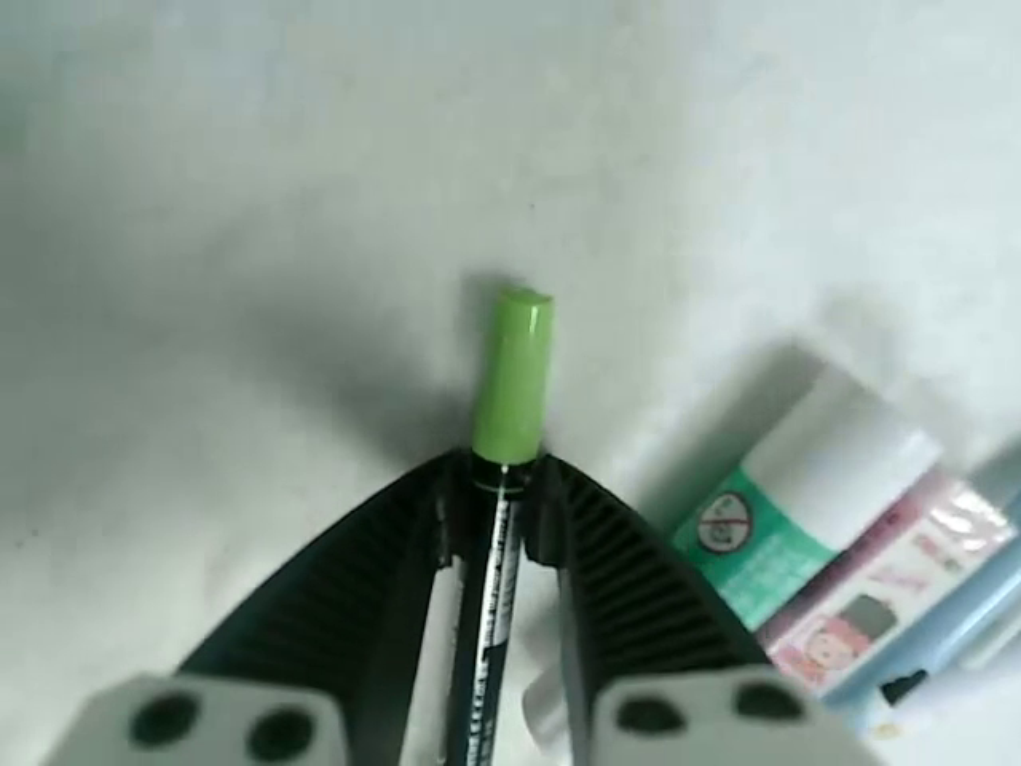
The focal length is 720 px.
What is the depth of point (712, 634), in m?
0.09
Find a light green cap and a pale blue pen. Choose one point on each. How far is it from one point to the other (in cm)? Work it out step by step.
Light green cap: pixel (514, 372), depth ≈ 11.7 cm
Pale blue pen: pixel (957, 613), depth ≈ 13.5 cm
Offset in the image plane ≈ 9.4 cm
Depth offset = 13.5 - 11.7 = 1.8 cm
Total distance = √(offset in the image plane² + depth offset²) = √(9.4² + 1.8²) = 9.6 cm
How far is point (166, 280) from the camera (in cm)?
10.9
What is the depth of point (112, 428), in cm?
11.8
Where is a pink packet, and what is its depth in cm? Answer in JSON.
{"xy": [886, 580], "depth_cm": 12.9}
